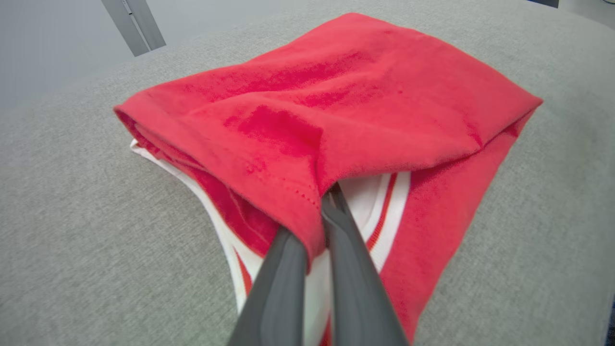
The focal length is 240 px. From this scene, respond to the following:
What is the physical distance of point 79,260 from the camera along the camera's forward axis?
4.27 inches

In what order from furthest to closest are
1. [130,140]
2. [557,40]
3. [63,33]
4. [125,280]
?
[63,33], [557,40], [130,140], [125,280]

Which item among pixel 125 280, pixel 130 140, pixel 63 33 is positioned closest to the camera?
pixel 125 280

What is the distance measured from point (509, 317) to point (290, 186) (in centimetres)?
11.4

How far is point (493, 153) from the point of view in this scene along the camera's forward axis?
0.463 ft

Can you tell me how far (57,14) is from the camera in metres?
0.393

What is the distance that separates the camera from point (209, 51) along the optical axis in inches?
9.85

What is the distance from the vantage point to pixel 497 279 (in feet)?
0.353

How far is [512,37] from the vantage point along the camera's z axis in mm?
257

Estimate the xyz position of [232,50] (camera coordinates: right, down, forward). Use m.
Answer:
(-0.080, -0.124, 0.247)

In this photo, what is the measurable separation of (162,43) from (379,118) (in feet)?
2.019

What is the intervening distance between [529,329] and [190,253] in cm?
15.8

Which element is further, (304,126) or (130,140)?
(130,140)

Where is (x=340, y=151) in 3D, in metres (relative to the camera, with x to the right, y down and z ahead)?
(0.015, -0.007, 0.110)

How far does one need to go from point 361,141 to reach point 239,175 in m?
0.060

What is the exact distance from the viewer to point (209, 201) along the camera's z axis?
4.79 inches

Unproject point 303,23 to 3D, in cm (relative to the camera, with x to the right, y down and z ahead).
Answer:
(-0.5, -17.9, 29.1)

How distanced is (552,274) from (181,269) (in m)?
0.181

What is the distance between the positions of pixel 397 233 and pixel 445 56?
13.7cm

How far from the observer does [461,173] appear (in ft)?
0.426

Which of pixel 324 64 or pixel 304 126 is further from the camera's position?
pixel 324 64

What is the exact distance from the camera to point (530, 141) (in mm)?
159
